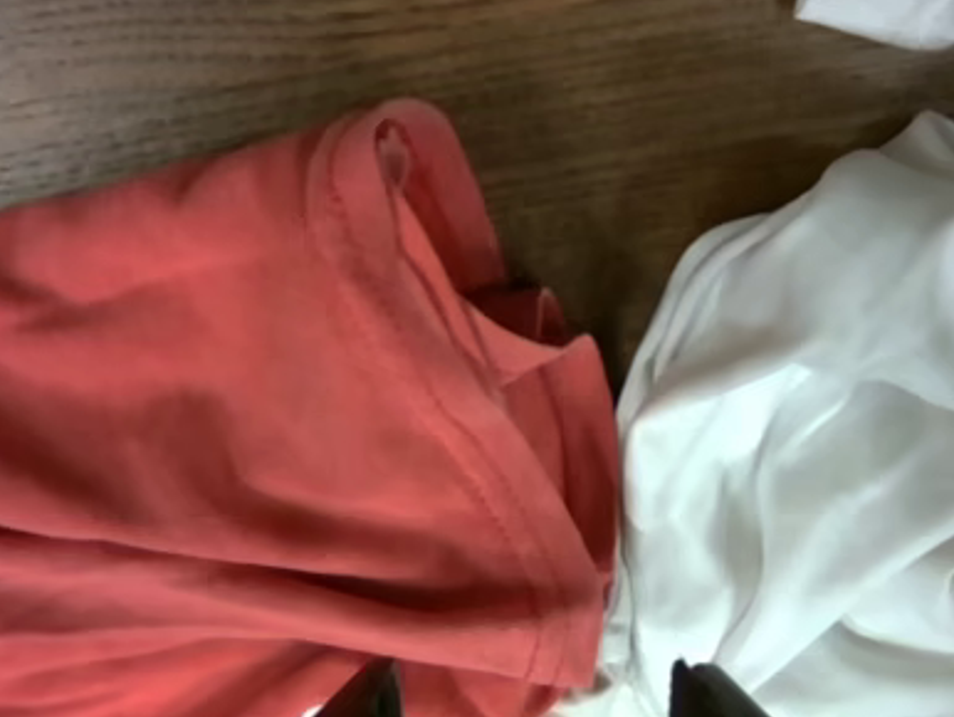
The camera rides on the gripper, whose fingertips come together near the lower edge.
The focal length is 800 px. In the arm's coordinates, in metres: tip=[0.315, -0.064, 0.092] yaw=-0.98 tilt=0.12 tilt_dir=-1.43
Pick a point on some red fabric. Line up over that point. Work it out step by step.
Red fabric: at (198, 458)
Where the gripper would land: (518, 421)
Offset right in the picture ≈ -0.065 m
Offset up in the picture ≈ -0.012 m
Picture right, in the arm's axes = (cos(yaw), sin(yaw)) = (cos(-0.98), sin(-0.98)) = (0.557, -0.830)
Picture up, in the arm's axes = (-sin(yaw), cos(yaw)) = (0.830, 0.557)
Move = offset right × picture right + offset up × picture up = -0.065 × (0.557, -0.830) + (-0.012) × (0.830, 0.557) = (-0.046, 0.047) m
New position = tip + move = (0.315, -0.064) + (-0.046, 0.047) = (0.269, -0.017) m
Length of the move = √((-0.046)² + 0.047²) = 0.066 m
Lined up before the move (within 0.02 m)? 0.066 ≥ 0.02, so no
